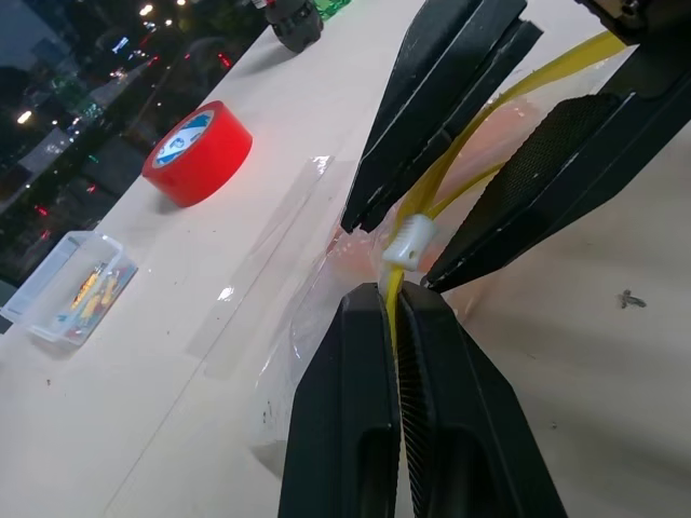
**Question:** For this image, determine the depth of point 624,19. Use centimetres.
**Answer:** Estimated at 8.4 cm.

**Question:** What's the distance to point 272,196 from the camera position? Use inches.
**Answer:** Point 272,196 sits about 13.3 in away.

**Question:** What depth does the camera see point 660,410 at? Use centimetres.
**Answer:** It's 11.7 cm away.

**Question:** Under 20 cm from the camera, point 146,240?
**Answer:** No

